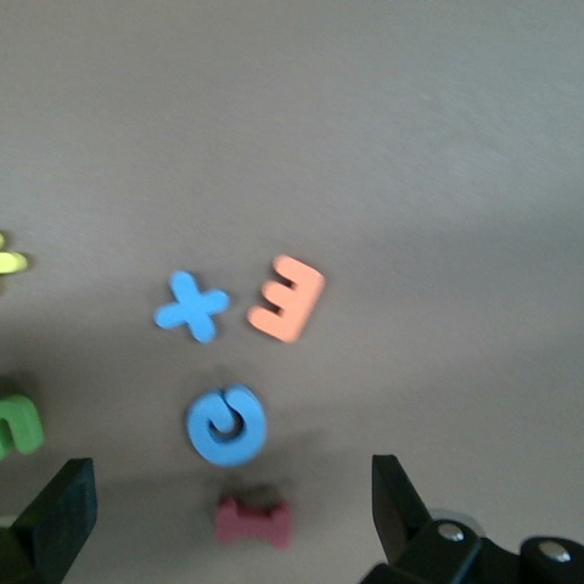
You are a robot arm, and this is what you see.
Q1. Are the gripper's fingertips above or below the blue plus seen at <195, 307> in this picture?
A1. below

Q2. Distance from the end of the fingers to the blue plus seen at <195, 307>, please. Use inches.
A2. roughly 2.5 inches

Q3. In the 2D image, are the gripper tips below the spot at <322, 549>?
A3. no

